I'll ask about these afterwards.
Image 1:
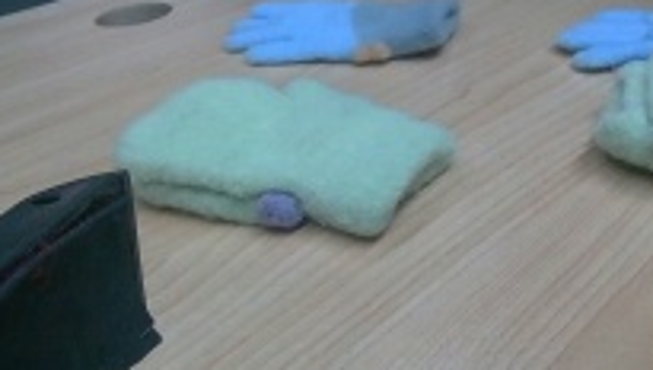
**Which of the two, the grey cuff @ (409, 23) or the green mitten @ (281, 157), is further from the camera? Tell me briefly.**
The grey cuff is more distant.

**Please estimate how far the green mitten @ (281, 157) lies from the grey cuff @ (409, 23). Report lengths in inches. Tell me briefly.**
approx 5.6 in

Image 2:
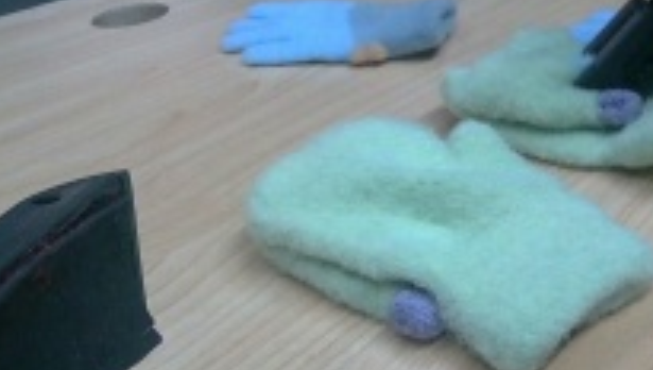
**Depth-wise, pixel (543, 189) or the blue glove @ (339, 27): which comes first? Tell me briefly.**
The closer one is pixel (543, 189).

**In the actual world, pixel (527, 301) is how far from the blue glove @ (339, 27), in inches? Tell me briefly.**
Straight line: 9.6 in.

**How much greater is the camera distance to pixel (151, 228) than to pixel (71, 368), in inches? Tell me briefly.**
Looks like 6.6 in.

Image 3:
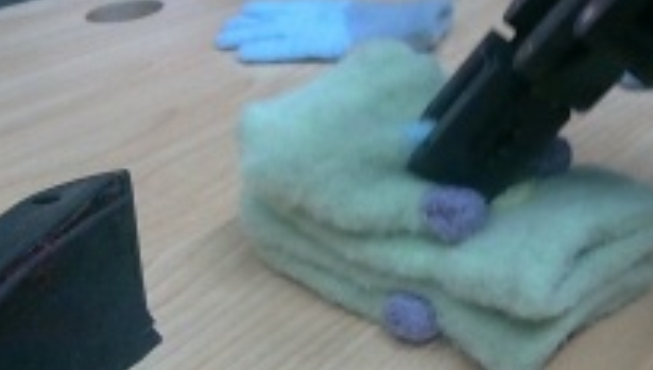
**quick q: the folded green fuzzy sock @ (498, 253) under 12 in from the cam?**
yep

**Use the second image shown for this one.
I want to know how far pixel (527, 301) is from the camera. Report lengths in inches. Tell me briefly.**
About 6.5 in.

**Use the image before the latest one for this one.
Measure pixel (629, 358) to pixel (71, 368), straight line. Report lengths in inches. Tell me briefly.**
~5.4 in

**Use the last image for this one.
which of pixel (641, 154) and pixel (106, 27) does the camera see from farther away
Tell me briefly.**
That's pixel (106, 27).

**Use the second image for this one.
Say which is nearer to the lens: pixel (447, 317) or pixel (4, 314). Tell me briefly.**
Pixel (4, 314) is the nearer one.

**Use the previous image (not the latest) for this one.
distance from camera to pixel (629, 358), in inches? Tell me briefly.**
The depth is 6.6 in.

